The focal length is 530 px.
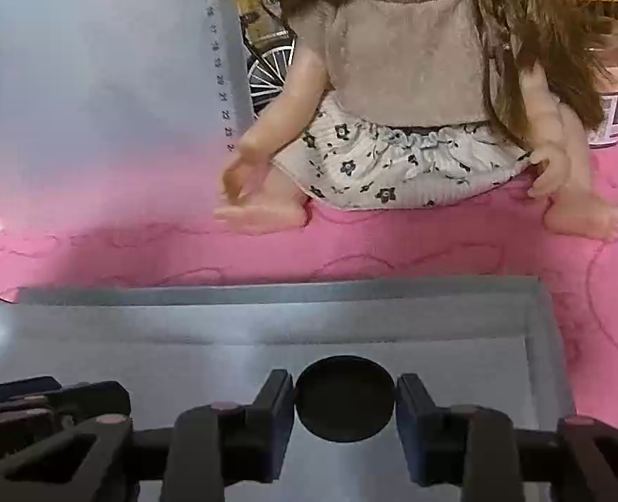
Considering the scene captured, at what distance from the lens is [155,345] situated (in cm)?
23.5

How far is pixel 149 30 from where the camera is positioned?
28.4cm

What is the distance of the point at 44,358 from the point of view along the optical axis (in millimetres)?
247

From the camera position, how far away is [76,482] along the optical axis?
0.213 ft

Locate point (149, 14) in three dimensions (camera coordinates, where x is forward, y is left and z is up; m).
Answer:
(0.280, 0.096, 0.139)

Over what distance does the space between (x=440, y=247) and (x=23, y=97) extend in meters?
0.29

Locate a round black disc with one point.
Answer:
[344, 399]

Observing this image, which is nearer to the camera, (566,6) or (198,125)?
(566,6)

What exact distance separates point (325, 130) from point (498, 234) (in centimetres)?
11.6

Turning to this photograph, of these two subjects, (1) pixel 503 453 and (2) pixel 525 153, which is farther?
(2) pixel 525 153

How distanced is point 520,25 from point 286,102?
13.2 centimetres

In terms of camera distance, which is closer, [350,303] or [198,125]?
[350,303]

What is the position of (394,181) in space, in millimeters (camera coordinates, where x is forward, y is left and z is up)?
(286, -47, 38)

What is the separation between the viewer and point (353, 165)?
0.30 m

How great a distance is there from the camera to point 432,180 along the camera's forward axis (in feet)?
0.89

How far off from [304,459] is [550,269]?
13.9 cm

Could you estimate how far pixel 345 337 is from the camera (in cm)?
21.4

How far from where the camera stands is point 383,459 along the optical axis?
0.18 metres
